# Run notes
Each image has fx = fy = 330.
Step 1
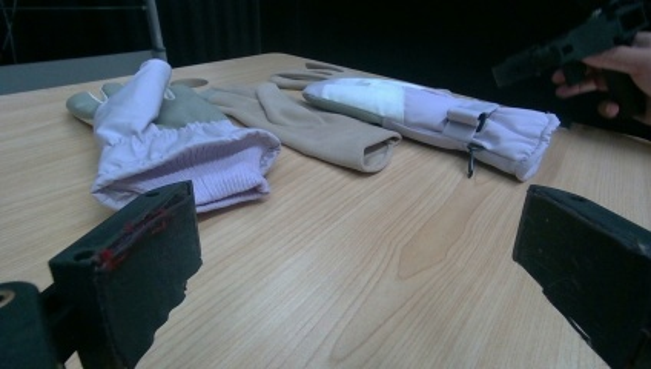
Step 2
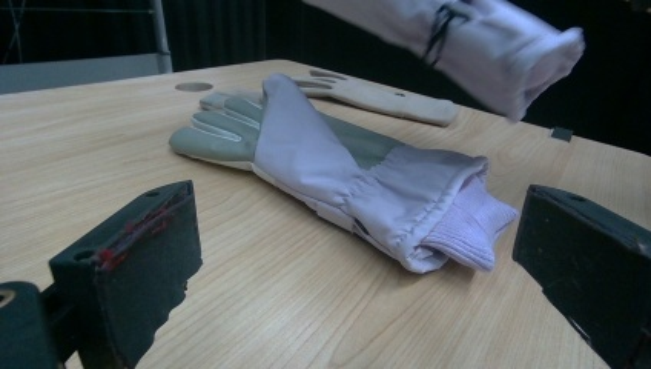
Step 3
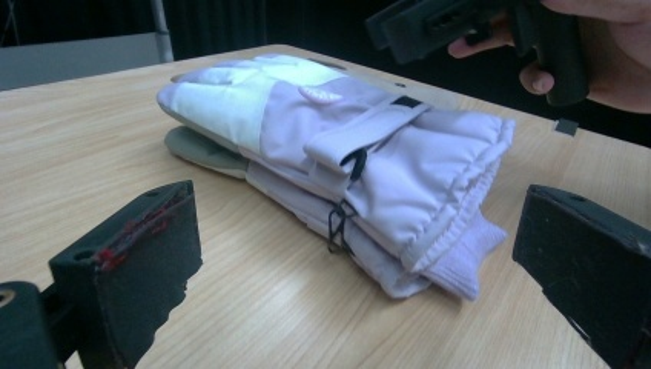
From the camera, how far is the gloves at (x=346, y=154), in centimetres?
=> Roughly 17.6 cm.
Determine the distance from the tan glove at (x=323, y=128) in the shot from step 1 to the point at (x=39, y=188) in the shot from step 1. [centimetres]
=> Roughly 22.2 cm.
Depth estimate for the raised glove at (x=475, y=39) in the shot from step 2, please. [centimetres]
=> Around 18.4 cm.
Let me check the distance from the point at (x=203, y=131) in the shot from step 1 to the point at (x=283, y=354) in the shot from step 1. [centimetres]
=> The distance is about 15.2 cm.
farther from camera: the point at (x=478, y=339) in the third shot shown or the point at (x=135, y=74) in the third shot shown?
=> Looks like the point at (x=135, y=74) in the third shot shown.
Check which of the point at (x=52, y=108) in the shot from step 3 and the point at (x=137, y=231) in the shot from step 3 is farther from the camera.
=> The point at (x=52, y=108) in the shot from step 3 is deeper.
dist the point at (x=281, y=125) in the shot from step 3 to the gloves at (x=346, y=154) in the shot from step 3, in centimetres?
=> Approximately 6.0 cm.
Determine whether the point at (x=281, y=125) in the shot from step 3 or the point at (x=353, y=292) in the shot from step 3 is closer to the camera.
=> I'd say the point at (x=353, y=292) in the shot from step 3.
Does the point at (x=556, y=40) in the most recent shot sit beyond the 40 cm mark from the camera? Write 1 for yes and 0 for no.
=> 0
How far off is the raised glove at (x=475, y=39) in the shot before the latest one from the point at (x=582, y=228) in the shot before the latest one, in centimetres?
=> roughly 14.8 cm
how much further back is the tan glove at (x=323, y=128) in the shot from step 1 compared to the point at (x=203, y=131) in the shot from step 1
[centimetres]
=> Roughly 9.6 cm farther from the camera.
